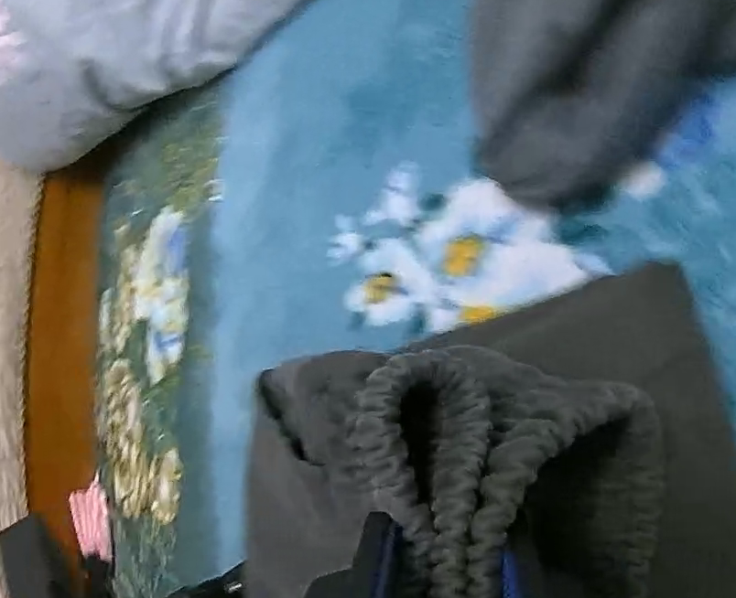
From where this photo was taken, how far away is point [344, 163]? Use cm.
Close to 36.2 centimeters.
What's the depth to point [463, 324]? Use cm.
About 24.1 centimeters from the camera.
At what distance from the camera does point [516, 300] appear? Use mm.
Looks like 241 millimeters.
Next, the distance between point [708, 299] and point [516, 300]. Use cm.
It's about 8.8 centimeters.
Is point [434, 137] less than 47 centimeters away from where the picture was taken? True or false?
true
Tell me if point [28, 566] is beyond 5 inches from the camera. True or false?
true
